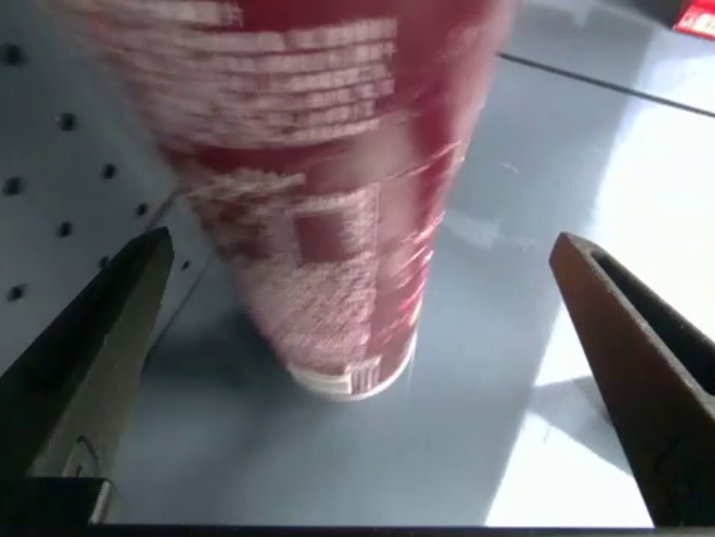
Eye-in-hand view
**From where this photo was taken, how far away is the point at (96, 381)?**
About 7.9 cm.

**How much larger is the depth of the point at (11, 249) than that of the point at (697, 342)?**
About 5.1 cm.

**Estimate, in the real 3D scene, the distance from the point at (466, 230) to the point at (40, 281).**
About 18.5 cm.

